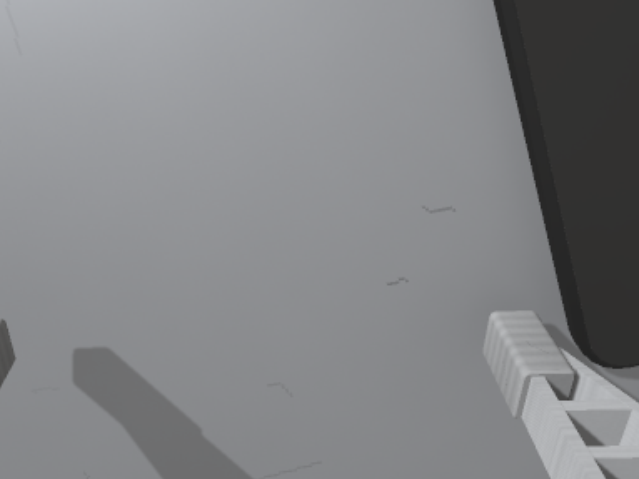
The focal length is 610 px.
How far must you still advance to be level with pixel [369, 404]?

0.5 centimeters.

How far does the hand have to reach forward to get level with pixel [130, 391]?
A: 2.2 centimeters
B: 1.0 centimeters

B

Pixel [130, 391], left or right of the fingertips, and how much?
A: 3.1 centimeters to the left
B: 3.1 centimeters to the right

A

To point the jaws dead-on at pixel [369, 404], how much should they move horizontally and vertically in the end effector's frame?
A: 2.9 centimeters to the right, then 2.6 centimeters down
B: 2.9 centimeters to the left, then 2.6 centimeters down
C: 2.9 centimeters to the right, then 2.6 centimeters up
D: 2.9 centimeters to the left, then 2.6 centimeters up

A

